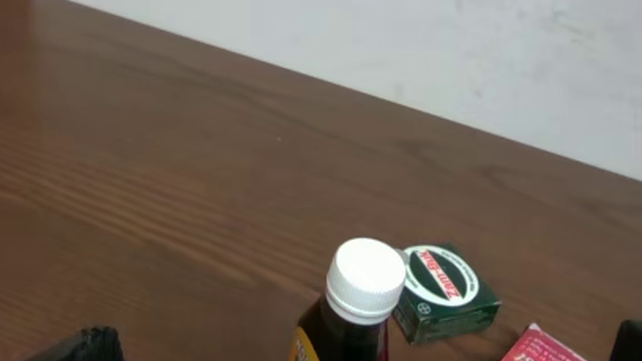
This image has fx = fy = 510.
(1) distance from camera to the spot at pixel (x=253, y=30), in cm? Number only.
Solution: 62.0
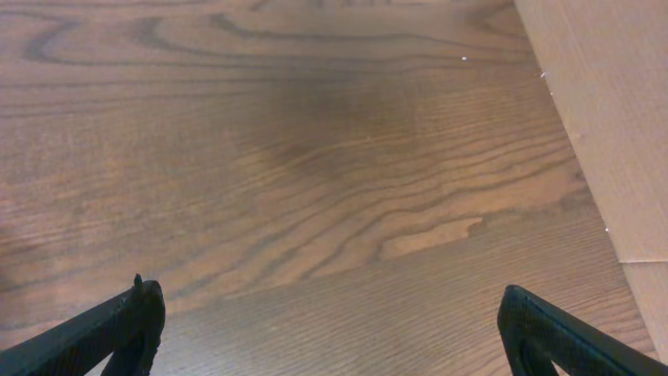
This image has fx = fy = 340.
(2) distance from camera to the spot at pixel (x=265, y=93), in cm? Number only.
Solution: 34.5
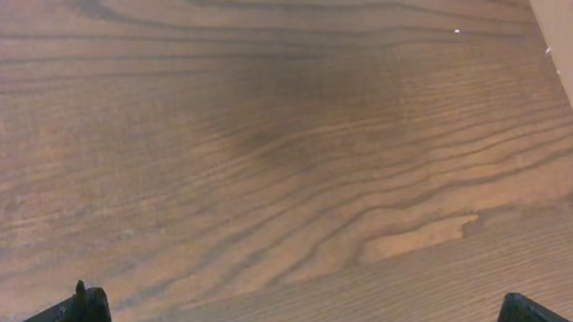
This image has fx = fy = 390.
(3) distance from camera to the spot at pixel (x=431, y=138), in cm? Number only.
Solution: 36.6
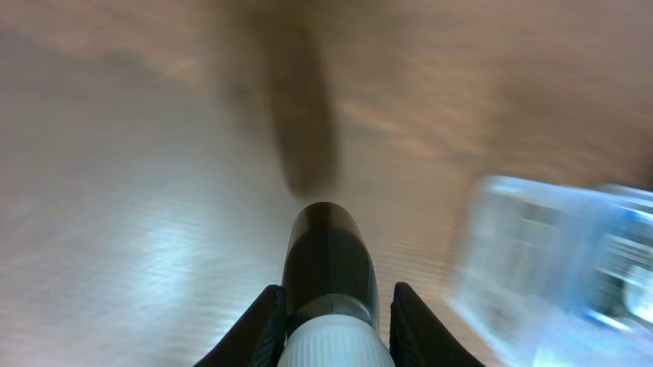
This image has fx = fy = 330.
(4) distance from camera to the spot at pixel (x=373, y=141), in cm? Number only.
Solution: 22.2
